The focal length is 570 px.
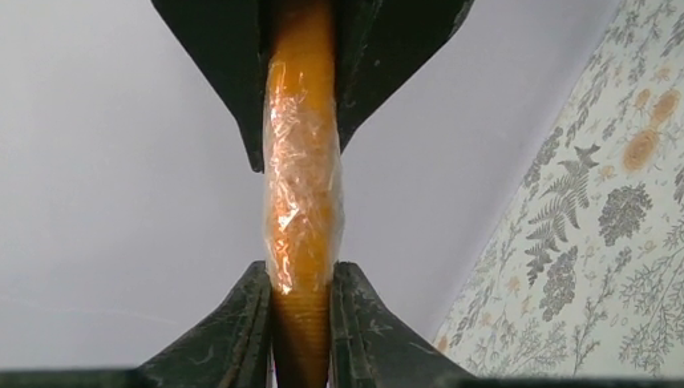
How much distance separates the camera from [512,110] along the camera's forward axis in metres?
0.712

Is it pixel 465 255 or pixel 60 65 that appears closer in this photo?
pixel 60 65

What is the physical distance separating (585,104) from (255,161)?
0.555 metres

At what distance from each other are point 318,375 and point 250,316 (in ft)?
0.083

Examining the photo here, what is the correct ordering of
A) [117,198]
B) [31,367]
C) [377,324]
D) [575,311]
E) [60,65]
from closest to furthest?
[377,324] < [575,311] < [60,65] < [117,198] < [31,367]

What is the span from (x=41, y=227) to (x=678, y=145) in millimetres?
731

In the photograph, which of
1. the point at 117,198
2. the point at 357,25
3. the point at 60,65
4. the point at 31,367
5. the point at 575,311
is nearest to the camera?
the point at 357,25

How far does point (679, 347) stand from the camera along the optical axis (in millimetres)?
384

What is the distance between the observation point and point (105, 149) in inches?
28.10

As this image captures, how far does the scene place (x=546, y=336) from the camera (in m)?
0.529

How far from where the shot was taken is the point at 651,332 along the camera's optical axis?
41.2cm

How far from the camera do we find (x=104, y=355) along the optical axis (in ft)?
2.646

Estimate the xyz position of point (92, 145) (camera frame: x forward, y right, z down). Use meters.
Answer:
(0.712, -0.318, -0.062)

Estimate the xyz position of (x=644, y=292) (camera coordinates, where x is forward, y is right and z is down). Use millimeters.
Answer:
(435, 227, 74)

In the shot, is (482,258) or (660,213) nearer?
(660,213)

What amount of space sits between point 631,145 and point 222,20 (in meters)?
0.496

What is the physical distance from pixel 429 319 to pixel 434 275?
67 mm

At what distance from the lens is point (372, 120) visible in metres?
0.711

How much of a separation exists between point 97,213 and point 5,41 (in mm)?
236

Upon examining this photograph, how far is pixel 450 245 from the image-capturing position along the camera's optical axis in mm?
767

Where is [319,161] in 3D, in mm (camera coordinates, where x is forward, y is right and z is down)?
(121, -5, -7)

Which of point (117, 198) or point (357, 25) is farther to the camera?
point (117, 198)

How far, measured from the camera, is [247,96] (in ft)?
0.454
